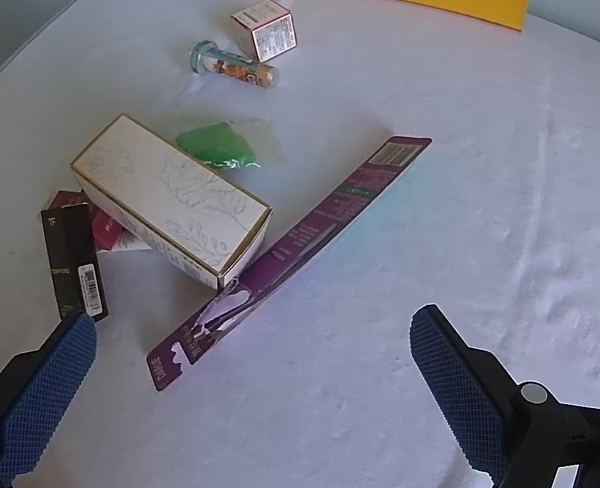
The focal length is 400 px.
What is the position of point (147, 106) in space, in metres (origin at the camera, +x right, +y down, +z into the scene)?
(-0.138, -0.124, 0.326)

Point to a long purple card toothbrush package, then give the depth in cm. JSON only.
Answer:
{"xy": [285, 254], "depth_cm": 23.3}

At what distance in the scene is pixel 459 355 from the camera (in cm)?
8.7

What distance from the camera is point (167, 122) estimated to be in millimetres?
312

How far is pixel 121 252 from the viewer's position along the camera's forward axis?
260 millimetres

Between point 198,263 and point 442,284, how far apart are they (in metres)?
0.140

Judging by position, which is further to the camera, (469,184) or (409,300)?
(469,184)

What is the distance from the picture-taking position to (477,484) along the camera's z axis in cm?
16.9

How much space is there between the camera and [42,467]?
191mm

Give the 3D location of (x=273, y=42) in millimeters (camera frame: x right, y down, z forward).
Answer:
(-20, -179, 320)

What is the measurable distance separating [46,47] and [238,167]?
40.9 cm

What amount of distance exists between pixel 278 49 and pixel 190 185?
7.74 inches

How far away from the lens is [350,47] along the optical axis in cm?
33.0

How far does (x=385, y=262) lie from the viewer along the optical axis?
0.775ft

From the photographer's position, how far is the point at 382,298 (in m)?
0.226

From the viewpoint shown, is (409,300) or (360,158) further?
(360,158)

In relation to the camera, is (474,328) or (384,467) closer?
(384,467)

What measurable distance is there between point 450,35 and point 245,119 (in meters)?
0.218
